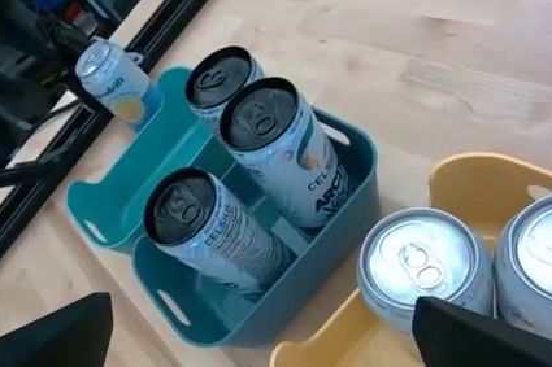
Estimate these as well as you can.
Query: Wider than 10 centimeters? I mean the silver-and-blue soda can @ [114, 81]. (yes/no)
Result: No
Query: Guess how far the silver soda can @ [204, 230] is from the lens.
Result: Around 24.5 centimeters
